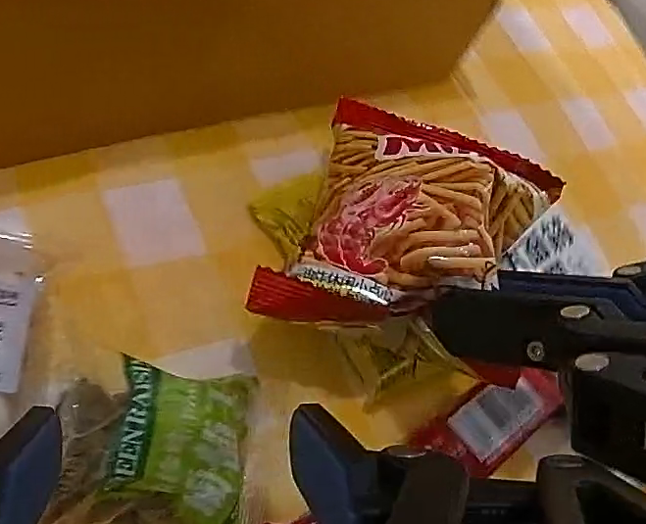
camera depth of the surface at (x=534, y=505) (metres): 0.095
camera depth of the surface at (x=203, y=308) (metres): 0.231
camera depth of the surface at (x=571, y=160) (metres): 0.323
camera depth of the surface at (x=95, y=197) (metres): 0.237
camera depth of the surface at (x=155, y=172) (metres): 0.250
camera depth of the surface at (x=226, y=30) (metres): 0.224
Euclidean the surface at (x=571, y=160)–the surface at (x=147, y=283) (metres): 0.202
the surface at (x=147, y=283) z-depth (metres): 0.229
